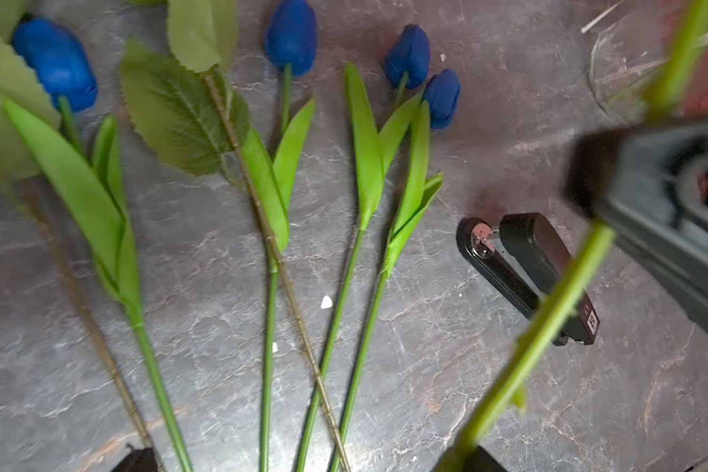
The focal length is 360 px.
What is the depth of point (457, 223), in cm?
31.4
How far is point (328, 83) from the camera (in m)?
0.276
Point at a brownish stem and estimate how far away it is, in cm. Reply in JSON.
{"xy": [30, 195], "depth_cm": 19.3}
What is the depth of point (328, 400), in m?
0.244
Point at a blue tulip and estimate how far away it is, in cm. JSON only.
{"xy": [48, 47], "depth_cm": 17.7}
